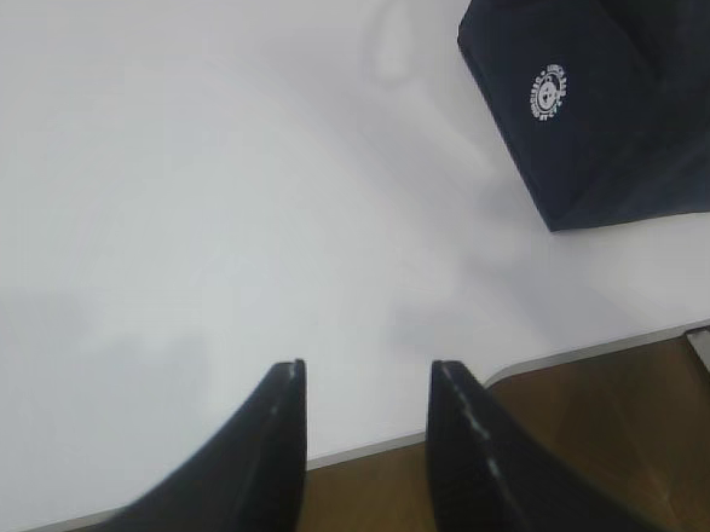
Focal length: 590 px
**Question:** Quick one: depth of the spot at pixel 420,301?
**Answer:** 0.387 metres

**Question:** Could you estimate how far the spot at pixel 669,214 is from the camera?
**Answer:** 0.410 metres

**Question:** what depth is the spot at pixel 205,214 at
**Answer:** 0.422 metres

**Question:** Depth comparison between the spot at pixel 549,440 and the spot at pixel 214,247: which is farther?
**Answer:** the spot at pixel 214,247

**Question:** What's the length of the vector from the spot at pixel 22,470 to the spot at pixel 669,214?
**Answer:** 0.432 metres

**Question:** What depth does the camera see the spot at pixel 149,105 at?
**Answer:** 0.475 metres

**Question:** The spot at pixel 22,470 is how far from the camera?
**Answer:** 0.334 metres

